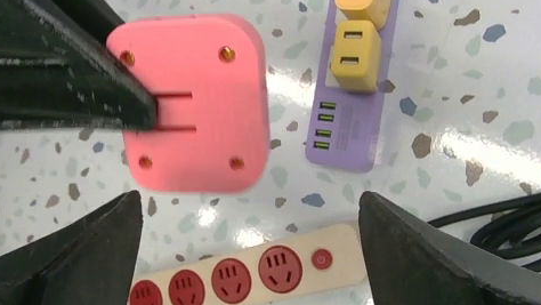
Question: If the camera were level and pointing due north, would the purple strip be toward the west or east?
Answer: east

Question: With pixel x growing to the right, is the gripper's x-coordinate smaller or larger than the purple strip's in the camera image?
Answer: smaller

